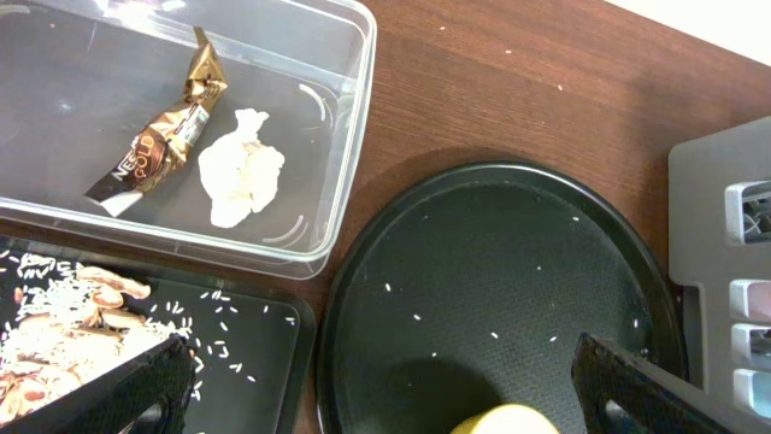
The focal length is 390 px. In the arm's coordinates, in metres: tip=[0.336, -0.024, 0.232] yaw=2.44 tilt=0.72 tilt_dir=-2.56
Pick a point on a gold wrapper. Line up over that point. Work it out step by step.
Gold wrapper: at (157, 157)
Spot straight below the gripper: (312, 322)
Offset right in the picture ≈ -0.125 m
Offset up in the picture ≈ 0.120 m
Picture right, in the arm's axes = (cos(yaw), sin(yaw)) = (cos(2.44), sin(2.44)) = (-0.764, 0.645)
Picture up, in the arm's axes = (-sin(yaw), cos(yaw)) = (-0.645, -0.764)
Move = offset right * picture right + offset up * picture up = -0.125 * (-0.764, 0.645) + 0.120 * (-0.645, -0.764) = (0.018, -0.172) m
Target = tip + move = (0.336, -0.024) + (0.018, -0.172) = (0.354, -0.196) m
Distance to move = sqrt(0.018^2 + (-0.172)^2) = 0.173 m
Lined up before moving (within 0.02 m)? 0.173 >= 0.02, so no
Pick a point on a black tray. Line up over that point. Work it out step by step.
Black tray: at (507, 257)
Spot straight below the gripper: (312, 322)
Offset right in the picture ≈ 0.183 m
Offset up in the picture ≈ 0.063 m
Picture right, in the arm's axes = (cos(yaw), sin(yaw)) = (cos(2.44), sin(2.44)) = (-0.764, 0.645)
Picture up, in the arm's axes = (-sin(yaw), cos(yaw)) = (-0.645, -0.764)
Move = offset right * picture right + offset up * picture up = 0.183 * (-0.764, 0.645) + 0.063 * (-0.645, -0.764) = (-0.180, 0.070) m
Target = tip + move = (0.336, -0.024) + (-0.180, 0.070) = (0.156, 0.046) m
Distance to move = sqrt((-0.180)^2 + 0.070^2) = 0.193 m
Lined up before moving (within 0.02 m)? 0.193 >= 0.02, so no
